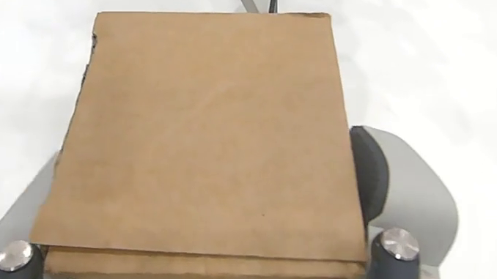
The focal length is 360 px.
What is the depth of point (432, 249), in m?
0.081
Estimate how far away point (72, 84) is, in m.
0.213
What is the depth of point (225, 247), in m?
0.085
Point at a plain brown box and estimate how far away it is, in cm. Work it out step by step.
Location: (206, 179)
Edge pixels: (59, 157), (352, 159)
Apparent size = √((352 - 59)² + (159 - 157)²) = 293 px
Physical size ≈ 8.0 cm
Distance = focal length × physical size / apparent size = 360 × 8.0 / 293 = 9.8 cm
